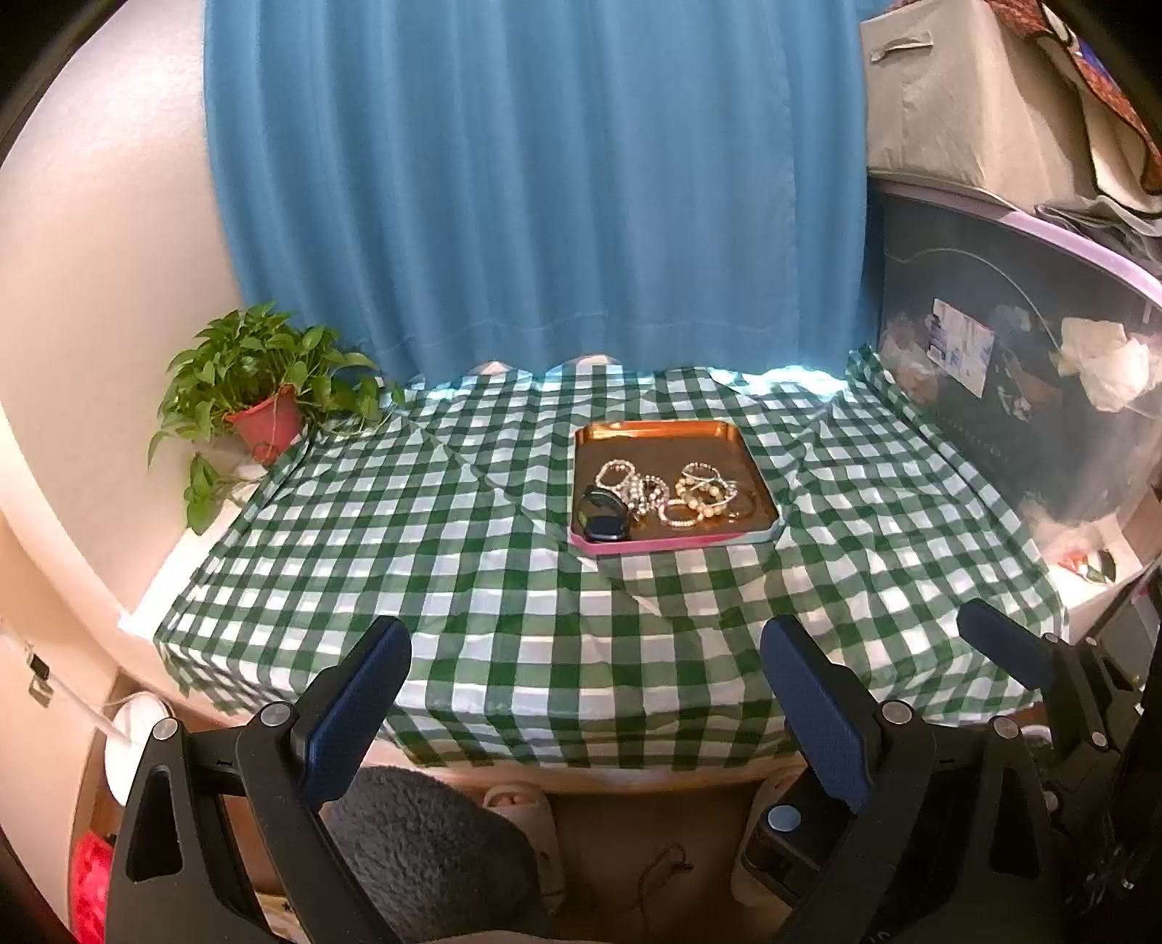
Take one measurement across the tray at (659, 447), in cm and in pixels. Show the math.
Real span ~ 25.8 cm
Edge pixels: (573, 489), (764, 483)
Span in the image = sqrt((764 - 573)**2 + (489 - 483)**2) = 191 px
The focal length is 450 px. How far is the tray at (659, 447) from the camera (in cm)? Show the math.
Depth = focal length * real span / span in the image = 450 * 25.8 / 191 = 60.8 cm
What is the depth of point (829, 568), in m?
0.442
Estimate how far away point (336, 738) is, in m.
0.074
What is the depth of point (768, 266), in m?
0.650
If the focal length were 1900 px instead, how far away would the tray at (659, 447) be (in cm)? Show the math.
Depth = focal length * real span / span in the image = 1900 * 25.8 / 191 = 256.6 cm
